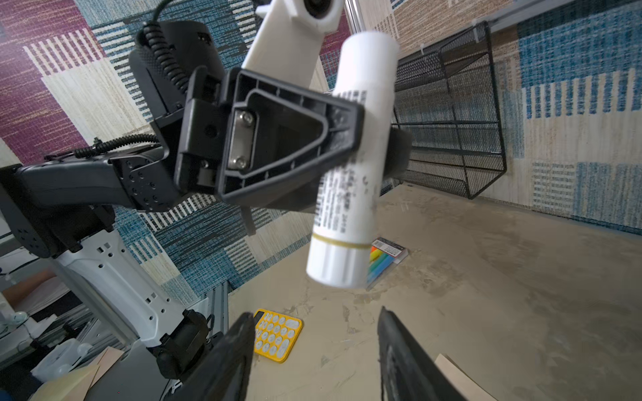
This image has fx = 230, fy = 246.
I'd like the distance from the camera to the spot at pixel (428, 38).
About 22.4 inches.
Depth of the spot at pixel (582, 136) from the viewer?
About 16.1 inches.
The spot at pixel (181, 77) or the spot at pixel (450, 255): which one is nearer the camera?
The spot at pixel (181, 77).
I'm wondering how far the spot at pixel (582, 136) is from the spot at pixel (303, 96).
About 22.9 inches.
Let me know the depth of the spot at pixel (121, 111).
About 22.5 inches.
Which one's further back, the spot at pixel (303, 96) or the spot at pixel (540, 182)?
The spot at pixel (540, 182).
